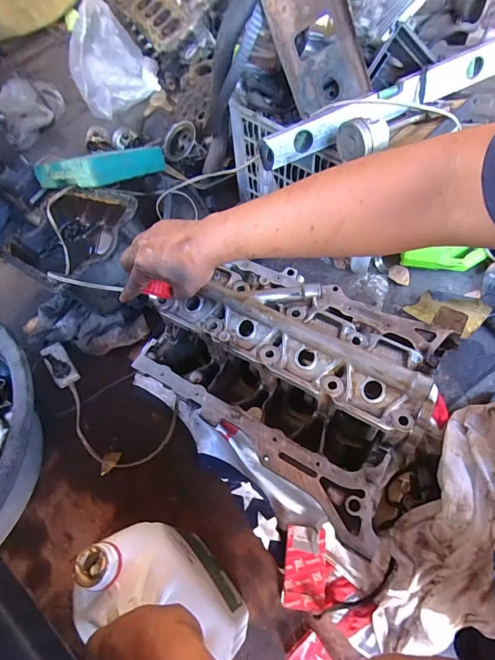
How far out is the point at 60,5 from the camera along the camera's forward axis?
1627 millimetres

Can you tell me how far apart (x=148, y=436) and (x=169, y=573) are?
333 millimetres

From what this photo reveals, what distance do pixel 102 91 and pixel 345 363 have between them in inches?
52.30

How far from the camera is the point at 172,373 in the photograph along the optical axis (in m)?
0.50

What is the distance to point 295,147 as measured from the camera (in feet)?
2.20

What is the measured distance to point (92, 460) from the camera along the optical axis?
681mm

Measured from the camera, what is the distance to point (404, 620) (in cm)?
48.4

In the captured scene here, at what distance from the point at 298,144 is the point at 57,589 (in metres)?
0.85

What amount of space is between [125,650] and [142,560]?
11.8cm

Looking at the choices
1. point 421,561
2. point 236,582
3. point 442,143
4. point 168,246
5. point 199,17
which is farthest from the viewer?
point 199,17

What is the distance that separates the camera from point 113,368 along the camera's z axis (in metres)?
0.79

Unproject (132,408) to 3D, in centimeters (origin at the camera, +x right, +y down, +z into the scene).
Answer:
(-23.0, 15.8, 73.7)

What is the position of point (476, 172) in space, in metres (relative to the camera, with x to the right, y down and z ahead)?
(0.163, -0.112, 0.259)

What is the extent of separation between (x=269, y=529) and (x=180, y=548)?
7.66 inches

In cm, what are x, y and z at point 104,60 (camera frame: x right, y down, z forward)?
(-48.9, -92.7, 132.4)

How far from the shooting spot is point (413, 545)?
20.99 inches

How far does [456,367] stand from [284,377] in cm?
46.8

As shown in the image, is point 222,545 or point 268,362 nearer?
point 268,362

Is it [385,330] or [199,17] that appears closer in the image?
[385,330]

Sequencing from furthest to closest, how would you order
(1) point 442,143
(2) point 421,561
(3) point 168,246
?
1. (2) point 421,561
2. (3) point 168,246
3. (1) point 442,143

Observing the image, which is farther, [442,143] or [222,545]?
[222,545]

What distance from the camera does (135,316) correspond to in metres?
0.82

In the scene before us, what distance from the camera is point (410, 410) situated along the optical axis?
1.276 ft
